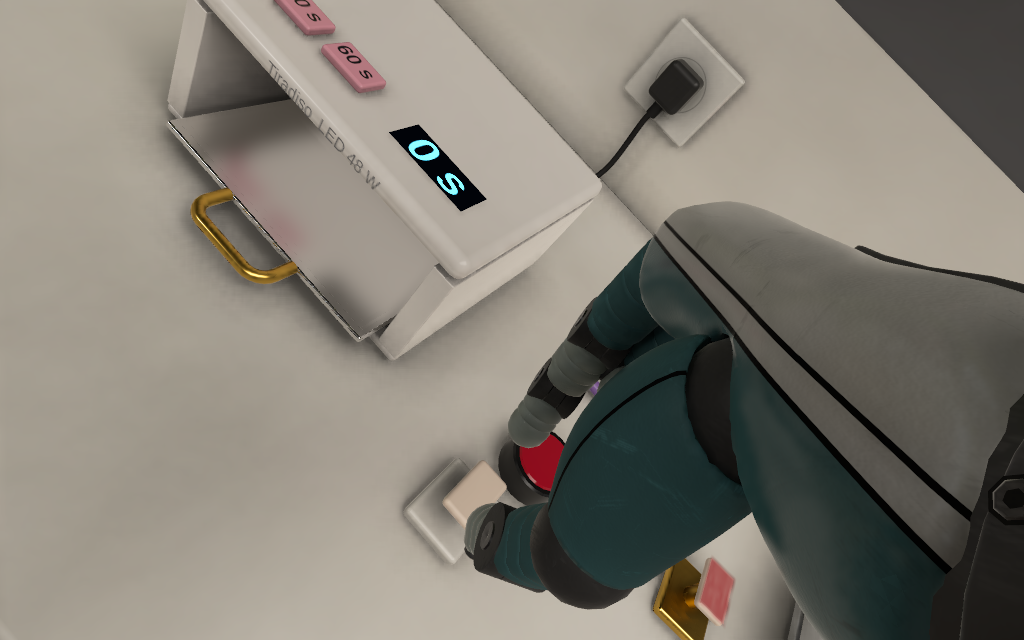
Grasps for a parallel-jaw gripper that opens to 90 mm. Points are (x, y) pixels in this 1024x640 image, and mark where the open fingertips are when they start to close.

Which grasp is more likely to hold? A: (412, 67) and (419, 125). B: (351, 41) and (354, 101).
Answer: B

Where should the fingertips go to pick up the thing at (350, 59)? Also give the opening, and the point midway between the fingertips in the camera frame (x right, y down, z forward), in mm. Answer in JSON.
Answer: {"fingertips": [[323, 74], [378, 66]], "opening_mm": 43, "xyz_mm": [-91, -142, 341]}

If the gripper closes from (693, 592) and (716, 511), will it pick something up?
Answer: No

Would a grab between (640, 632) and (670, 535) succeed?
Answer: No

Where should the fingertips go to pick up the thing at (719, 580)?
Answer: [[662, 574], [717, 628]]

